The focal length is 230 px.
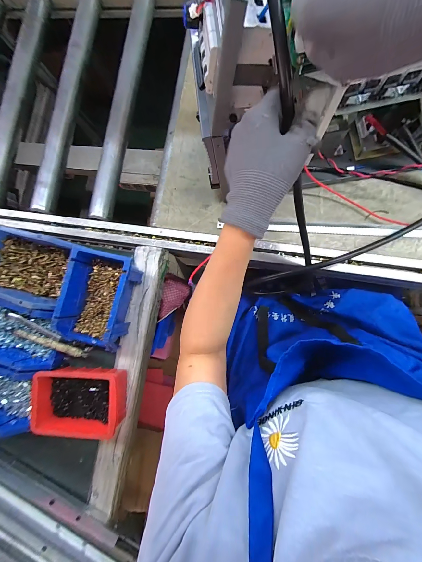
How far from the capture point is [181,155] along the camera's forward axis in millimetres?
482

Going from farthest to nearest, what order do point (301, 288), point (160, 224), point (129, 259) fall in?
point (301, 288)
point (160, 224)
point (129, 259)

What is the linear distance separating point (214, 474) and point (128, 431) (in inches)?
11.13

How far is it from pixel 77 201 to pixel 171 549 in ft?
3.009

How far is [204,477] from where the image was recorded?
0.624ft

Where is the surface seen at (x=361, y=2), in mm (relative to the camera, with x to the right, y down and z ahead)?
(88, -163, 133)

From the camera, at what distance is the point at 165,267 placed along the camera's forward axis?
0.449 meters

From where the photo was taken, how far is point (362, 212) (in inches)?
16.60

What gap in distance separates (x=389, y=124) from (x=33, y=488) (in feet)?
2.871

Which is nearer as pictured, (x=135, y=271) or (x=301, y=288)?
(x=135, y=271)

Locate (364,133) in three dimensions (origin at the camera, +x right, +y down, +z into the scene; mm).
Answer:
(271, -260, 404)

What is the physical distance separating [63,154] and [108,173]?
15.5 cm

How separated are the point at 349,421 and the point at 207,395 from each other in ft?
0.445

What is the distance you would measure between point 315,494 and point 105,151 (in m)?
0.642

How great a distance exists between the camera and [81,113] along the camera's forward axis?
1.029 meters

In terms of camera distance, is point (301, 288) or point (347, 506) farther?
point (301, 288)

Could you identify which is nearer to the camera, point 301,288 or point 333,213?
point 333,213

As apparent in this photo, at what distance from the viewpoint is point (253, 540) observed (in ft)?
0.476

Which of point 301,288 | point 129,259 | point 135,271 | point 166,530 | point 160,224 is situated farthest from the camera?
point 301,288

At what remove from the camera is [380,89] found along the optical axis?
0.949 ft

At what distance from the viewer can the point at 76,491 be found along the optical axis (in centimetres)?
39.6

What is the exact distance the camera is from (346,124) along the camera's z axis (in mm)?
374

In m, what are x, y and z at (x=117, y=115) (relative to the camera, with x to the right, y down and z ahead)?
(-0.212, -0.375, 0.518)
